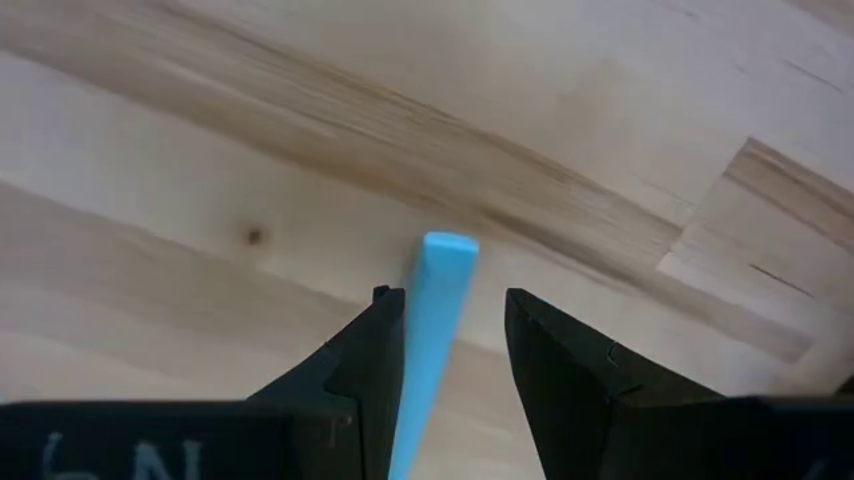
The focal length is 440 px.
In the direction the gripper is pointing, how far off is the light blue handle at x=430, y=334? 0.5in
